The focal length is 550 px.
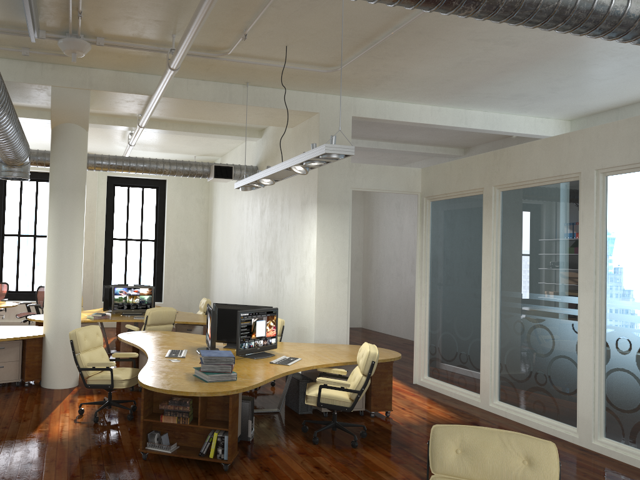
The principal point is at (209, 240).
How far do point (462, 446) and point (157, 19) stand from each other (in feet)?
16.4

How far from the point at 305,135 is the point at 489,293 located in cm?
359

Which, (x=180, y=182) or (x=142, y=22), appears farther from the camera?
(x=180, y=182)

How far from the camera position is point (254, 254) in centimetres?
1119

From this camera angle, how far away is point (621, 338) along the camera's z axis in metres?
5.61

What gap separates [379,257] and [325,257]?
24.7 ft

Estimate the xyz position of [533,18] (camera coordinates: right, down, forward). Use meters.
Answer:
(1.95, -1.33, 3.34)

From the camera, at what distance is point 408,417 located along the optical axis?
6822 mm

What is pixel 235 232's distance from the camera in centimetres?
1249

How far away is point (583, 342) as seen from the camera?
593cm

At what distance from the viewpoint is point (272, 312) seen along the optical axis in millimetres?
6778

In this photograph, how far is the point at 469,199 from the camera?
7849 millimetres

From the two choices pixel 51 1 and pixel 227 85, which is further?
pixel 227 85

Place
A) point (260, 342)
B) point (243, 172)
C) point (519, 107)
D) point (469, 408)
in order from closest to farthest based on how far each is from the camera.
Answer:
1. point (260, 342)
2. point (469, 408)
3. point (519, 107)
4. point (243, 172)

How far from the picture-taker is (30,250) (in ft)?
67.1

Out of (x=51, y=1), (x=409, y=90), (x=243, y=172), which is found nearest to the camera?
(x=51, y=1)

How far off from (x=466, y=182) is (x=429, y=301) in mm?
1955

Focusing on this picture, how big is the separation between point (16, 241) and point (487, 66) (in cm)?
1700

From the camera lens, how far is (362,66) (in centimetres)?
723

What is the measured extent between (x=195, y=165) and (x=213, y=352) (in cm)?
600

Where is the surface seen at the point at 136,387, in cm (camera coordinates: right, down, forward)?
(-104, 211, 793)

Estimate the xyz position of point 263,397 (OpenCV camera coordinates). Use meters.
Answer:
(0.74, 2.15, 7.59)
